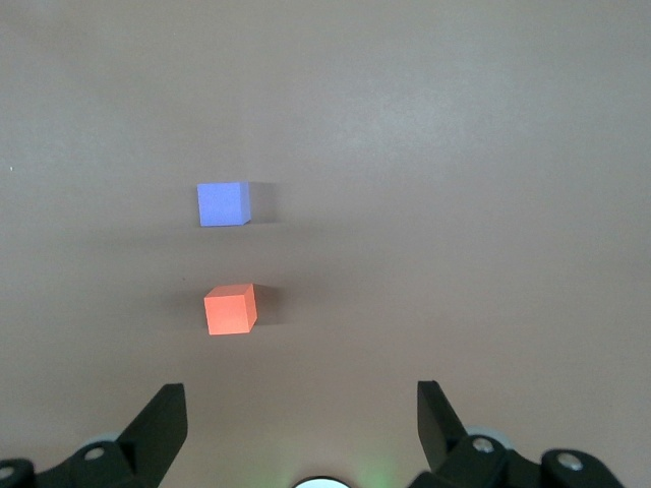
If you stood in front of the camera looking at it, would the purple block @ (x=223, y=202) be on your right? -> yes
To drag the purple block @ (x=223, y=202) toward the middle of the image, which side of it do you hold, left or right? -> right
